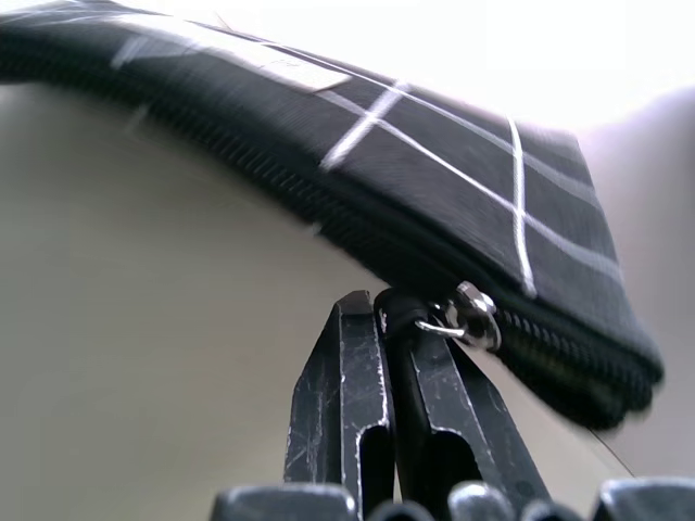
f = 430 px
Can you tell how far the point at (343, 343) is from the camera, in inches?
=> ~2.8in.
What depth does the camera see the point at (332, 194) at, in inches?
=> ~3.2in.
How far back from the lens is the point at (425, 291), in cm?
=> ~8.2cm.
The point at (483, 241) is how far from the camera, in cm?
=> ~8.3cm.
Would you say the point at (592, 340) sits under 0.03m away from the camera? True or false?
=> False.
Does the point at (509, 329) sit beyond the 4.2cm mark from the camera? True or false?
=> True.
